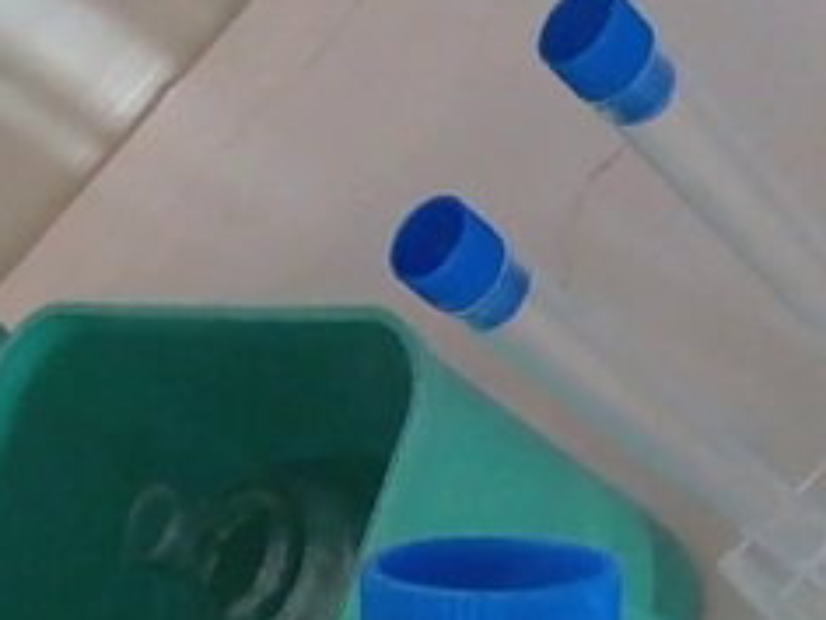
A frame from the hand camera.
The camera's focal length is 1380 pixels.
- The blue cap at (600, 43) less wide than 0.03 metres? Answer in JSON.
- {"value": true}
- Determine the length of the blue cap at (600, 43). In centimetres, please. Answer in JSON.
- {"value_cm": 2}
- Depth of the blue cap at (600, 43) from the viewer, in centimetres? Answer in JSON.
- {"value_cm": 20}
